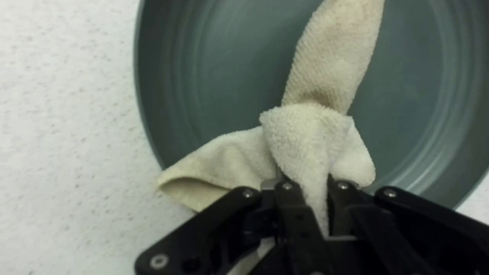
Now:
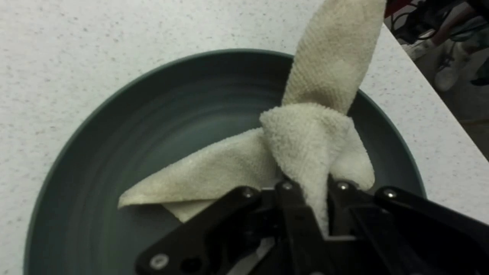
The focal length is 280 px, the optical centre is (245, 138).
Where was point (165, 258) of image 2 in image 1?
on the gripper
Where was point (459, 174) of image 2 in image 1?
out of view
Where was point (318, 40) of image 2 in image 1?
moved
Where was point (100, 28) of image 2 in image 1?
out of view
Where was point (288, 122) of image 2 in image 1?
moved
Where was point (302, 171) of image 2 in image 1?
moved
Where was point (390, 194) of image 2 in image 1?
on the gripper
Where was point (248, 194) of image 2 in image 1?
on the gripper
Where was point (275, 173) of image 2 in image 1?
moved
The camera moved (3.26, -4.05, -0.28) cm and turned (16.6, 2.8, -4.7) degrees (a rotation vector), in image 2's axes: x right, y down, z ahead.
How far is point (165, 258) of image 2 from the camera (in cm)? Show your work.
In image 1: it moves with the camera, so can't triangulate
Depth by eye ~ 8.6 cm
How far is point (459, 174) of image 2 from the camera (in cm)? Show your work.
In image 1: out of view, so can't triangulate
Depth by eye ~ 24.0 cm
